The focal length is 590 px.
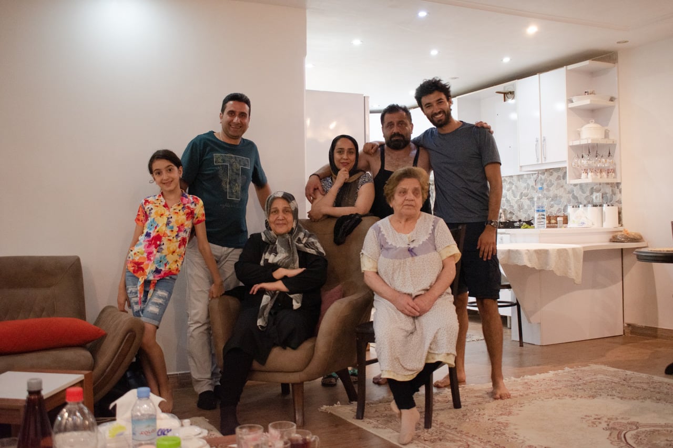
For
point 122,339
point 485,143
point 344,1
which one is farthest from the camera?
point 344,1

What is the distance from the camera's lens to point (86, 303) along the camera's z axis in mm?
3514

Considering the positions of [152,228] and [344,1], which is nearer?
[152,228]

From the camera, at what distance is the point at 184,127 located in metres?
3.75

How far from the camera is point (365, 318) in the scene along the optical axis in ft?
9.98

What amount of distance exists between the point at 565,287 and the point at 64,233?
380cm

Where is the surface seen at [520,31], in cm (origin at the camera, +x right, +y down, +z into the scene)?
(149, -156, 477)

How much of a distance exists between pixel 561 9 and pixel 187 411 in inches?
148

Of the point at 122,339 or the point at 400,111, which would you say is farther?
the point at 400,111

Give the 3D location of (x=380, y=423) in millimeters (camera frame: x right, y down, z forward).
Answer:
(213, 958, 2816)

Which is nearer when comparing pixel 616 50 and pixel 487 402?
pixel 487 402

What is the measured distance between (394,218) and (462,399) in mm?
1087

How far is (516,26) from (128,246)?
334cm

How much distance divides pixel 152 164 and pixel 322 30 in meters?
2.18

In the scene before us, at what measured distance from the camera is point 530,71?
6.05 m

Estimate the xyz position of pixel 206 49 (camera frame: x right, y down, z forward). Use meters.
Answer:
(-0.84, -1.13, 3.80)

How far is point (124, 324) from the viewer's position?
2.71 m

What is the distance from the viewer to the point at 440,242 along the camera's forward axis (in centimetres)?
282

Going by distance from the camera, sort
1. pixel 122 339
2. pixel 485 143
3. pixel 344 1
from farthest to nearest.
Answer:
pixel 344 1, pixel 485 143, pixel 122 339

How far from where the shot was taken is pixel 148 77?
3.67m

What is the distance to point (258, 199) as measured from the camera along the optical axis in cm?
391

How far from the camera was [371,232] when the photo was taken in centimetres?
291

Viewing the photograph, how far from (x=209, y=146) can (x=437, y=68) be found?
3.20m
